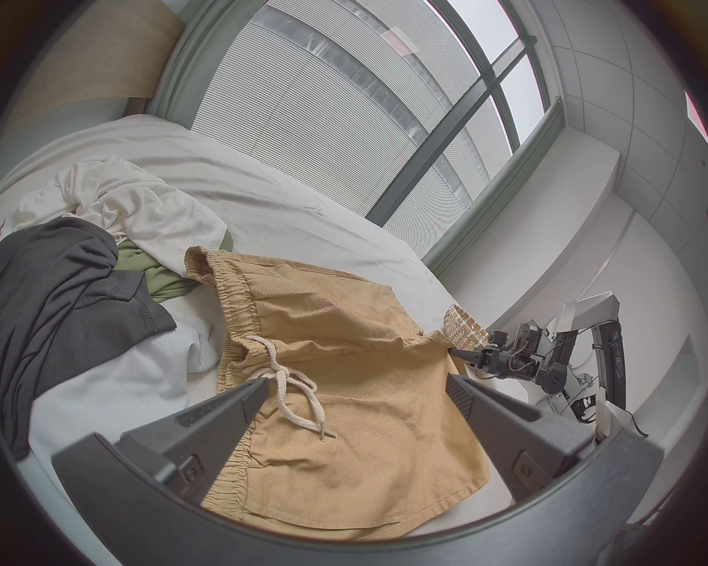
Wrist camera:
How far from the camera would you say the surface at [502, 201] is?
Answer:
1512mm
What's the camera depth reading for the surface at [270, 246]?
Answer:
341mm
How much distance separates the camera from the surface at [404, 257]?
Answer:
1066mm
What distance is the surface at [426, 121] from the camera at?
Answer:
1052mm
